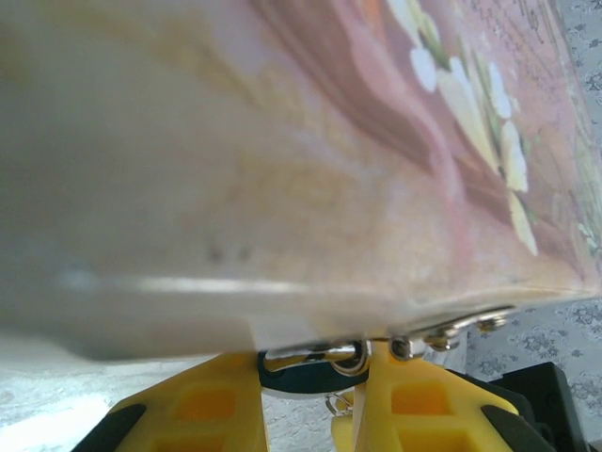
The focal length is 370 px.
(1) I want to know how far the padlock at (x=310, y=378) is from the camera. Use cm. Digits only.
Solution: 7.2
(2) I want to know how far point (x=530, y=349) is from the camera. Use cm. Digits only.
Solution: 58.7
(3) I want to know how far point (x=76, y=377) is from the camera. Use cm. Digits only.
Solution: 13.6
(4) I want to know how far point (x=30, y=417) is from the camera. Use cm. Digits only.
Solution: 12.5
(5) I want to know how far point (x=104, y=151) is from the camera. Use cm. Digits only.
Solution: 3.7
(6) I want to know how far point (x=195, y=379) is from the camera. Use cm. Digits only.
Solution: 7.1
